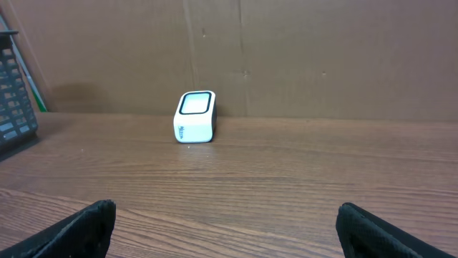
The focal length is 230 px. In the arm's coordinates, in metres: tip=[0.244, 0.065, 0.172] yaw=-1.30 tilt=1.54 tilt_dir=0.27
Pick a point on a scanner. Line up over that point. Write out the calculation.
Scanner: at (195, 117)
Spot straight below the gripper: below the picture
Offset right in the picture ≈ -0.087 m
Offset up in the picture ≈ 0.412 m
Picture right, in the arm's axes = (cos(yaw), sin(yaw)) = (cos(-1.30), sin(-1.30)) = (0.267, -0.964)
Picture up, in the arm's axes = (-sin(yaw), cos(yaw)) = (0.964, 0.267)
Move = offset right * picture right + offset up * picture up = -0.087 * (0.267, -0.964) + 0.412 * (0.964, 0.267) = (0.374, 0.194) m
Target = tip + move = (0.244, 0.065) + (0.374, 0.194) = (0.618, 0.259) m
Distance to move = sqrt(0.374^2 + 0.194^2) = 0.421 m
Lined up already (within 0.02 m)? 0.421 >= 0.02, so no
